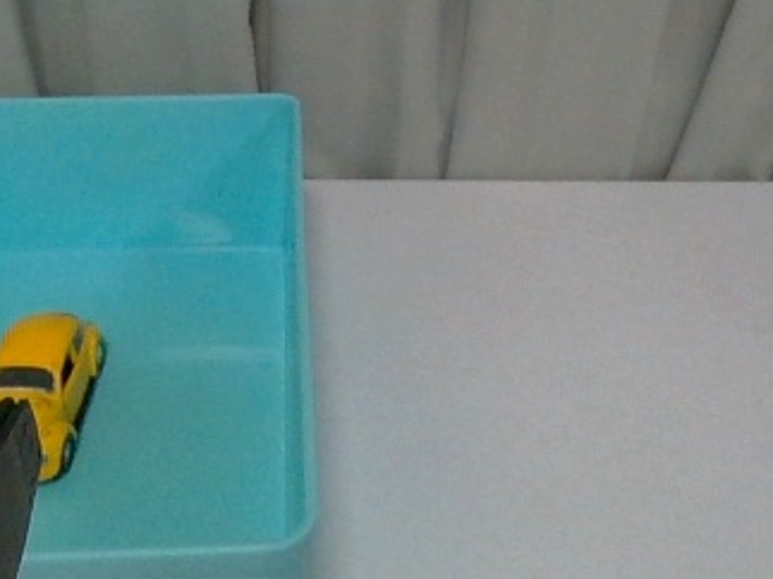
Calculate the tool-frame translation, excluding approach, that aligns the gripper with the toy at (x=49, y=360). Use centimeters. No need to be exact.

13 centimeters left; 19 centimeters down

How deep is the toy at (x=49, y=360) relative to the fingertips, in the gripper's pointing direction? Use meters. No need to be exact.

0.25 meters

